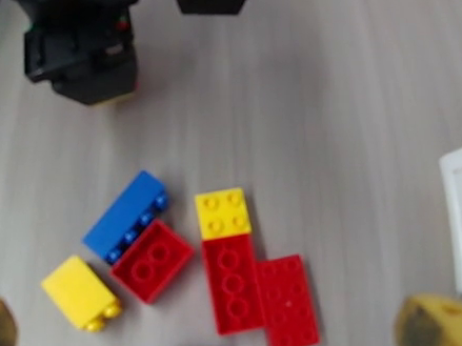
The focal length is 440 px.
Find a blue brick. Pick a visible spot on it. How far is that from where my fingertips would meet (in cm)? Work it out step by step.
Where the fingertips would meet: pixel (220, 329), depth ≈ 9.0 cm
Blue brick: pixel (142, 201), depth ≈ 27.7 cm
Forward = object depth - fingertip depth = 27.7 - 9.0 = 18.7 cm
Right of the fingertips ≈ -4.6 cm
Down from the fingertips ≈ 0.9 cm
Distance = √(forward² + right² + down²) = √(18.7² + (-4.6)² + 0.9²) = 19.3 cm
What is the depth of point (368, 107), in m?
0.35
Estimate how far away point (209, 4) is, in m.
0.27
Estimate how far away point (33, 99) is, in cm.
34.0
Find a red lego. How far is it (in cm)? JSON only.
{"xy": [157, 255], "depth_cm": 27.5}
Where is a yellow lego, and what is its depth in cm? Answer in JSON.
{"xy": [73, 285], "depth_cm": 24.7}
